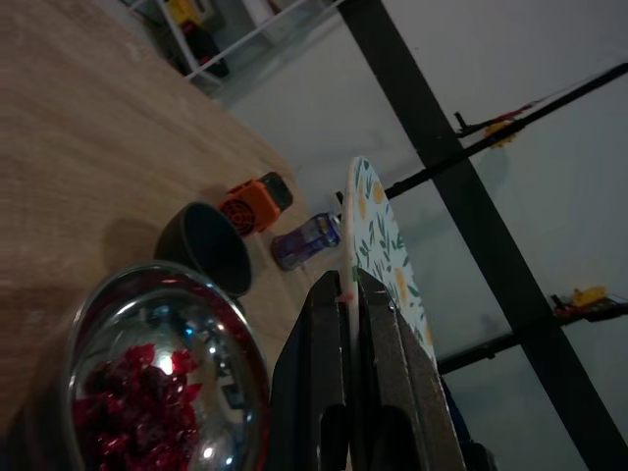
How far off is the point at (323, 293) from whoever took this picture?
approximately 90 millimeters

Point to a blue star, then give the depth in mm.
The camera can't see the blue star from here.

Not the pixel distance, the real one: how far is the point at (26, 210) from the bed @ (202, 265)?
I can't find the bed in this picture.

